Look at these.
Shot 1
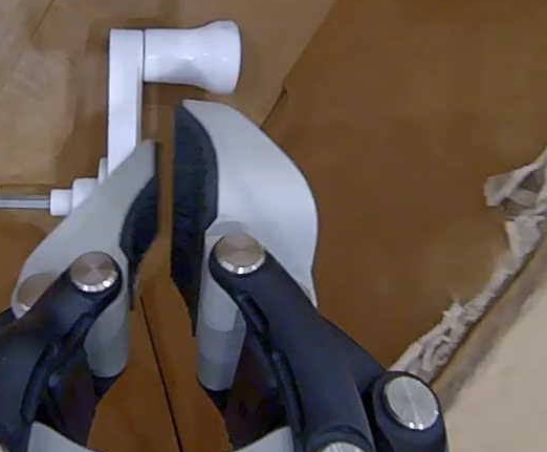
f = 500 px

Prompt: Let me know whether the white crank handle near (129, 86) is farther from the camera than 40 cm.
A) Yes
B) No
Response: B) No

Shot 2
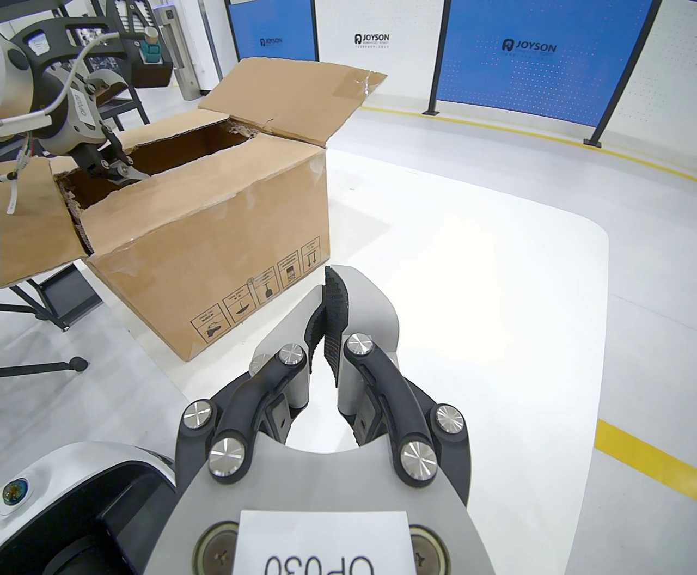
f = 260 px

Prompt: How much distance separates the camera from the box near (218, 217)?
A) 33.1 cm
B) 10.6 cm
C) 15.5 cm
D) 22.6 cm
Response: D) 22.6 cm

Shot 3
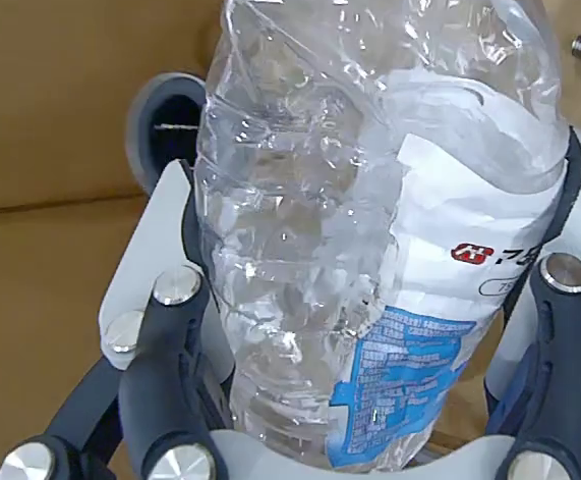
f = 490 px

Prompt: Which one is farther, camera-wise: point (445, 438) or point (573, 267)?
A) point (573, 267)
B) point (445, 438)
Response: B) point (445, 438)

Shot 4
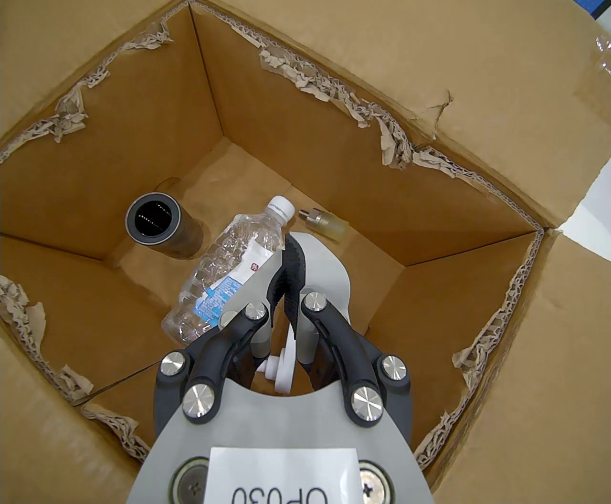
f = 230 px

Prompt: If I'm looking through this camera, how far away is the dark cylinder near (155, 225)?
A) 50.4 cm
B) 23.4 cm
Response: B) 23.4 cm

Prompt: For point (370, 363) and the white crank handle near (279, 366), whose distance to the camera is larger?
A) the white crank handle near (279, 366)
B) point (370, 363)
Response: A) the white crank handle near (279, 366)

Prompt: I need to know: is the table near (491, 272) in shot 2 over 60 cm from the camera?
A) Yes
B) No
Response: B) No

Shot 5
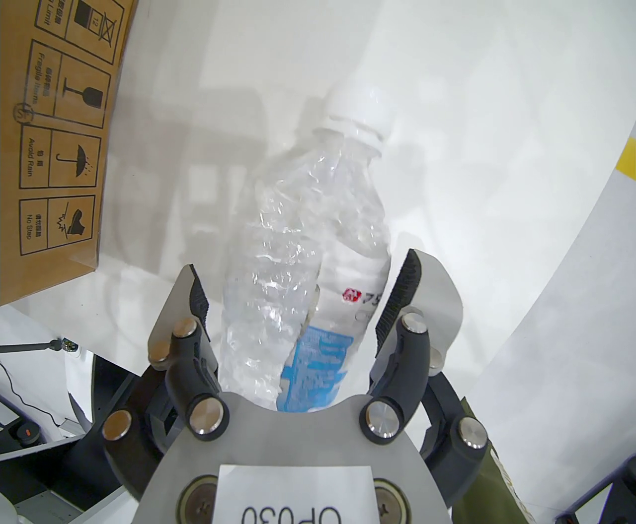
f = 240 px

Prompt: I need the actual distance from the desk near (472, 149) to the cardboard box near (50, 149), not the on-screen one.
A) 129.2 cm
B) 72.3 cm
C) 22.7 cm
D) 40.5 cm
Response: C) 22.7 cm

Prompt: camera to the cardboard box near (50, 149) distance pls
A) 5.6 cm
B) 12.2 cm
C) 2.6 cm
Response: B) 12.2 cm

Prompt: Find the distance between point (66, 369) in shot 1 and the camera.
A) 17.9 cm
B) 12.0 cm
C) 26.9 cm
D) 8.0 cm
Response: D) 8.0 cm

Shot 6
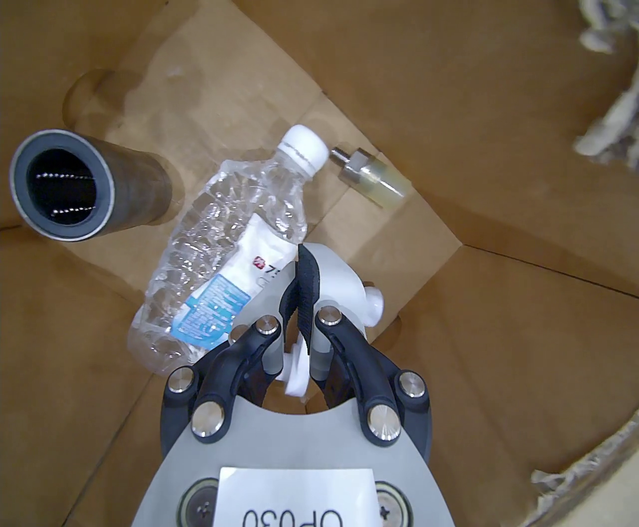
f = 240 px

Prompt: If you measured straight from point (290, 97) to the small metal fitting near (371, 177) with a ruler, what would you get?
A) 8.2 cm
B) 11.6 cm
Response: A) 8.2 cm

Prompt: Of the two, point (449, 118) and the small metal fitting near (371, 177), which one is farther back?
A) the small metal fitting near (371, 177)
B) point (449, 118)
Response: A) the small metal fitting near (371, 177)

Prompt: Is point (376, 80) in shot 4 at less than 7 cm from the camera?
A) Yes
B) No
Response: B) No

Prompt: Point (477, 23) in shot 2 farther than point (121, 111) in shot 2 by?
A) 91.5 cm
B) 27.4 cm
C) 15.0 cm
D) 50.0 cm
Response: A) 91.5 cm

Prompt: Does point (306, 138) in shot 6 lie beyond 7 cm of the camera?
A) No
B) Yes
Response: B) Yes

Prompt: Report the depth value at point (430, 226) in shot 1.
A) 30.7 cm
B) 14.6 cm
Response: B) 14.6 cm

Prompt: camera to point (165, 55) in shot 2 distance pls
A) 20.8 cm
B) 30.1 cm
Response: A) 20.8 cm

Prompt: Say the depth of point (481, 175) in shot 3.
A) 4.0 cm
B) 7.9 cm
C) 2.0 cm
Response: B) 7.9 cm

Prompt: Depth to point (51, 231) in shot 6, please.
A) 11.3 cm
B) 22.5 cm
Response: A) 11.3 cm

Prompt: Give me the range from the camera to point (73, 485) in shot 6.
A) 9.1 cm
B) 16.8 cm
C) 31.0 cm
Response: A) 9.1 cm

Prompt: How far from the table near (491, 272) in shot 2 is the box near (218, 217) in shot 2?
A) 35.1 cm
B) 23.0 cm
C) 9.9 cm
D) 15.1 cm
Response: A) 35.1 cm

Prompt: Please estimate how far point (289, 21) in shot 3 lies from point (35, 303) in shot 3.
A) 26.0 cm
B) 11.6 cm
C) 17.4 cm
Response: C) 17.4 cm

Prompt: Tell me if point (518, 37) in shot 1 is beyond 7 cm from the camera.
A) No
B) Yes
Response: B) Yes

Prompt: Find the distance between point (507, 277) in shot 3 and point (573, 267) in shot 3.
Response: 1.4 cm

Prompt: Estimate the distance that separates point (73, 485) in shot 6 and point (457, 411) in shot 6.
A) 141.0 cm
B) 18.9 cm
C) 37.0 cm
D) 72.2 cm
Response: B) 18.9 cm

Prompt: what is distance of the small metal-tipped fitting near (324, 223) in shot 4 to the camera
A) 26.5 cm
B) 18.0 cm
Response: A) 26.5 cm

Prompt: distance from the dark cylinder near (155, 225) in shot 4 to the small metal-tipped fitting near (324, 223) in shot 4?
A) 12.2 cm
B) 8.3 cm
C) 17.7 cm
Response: C) 17.7 cm

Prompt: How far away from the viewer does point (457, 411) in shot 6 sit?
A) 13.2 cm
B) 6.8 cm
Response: A) 13.2 cm

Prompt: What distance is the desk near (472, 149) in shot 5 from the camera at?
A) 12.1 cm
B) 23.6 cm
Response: A) 12.1 cm

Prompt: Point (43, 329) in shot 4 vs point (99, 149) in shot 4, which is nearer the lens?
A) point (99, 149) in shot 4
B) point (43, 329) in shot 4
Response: B) point (43, 329) in shot 4

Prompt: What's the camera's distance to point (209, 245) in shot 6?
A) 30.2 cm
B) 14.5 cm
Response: B) 14.5 cm

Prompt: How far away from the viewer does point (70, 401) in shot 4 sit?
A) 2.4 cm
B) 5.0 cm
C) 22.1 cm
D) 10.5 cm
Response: D) 10.5 cm

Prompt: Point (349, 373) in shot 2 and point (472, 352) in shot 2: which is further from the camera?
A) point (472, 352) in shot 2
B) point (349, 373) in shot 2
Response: A) point (472, 352) in shot 2

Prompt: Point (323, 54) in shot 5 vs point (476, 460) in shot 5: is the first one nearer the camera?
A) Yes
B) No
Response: B) No

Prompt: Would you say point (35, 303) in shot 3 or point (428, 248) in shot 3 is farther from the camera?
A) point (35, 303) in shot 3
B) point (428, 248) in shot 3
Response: A) point (35, 303) in shot 3

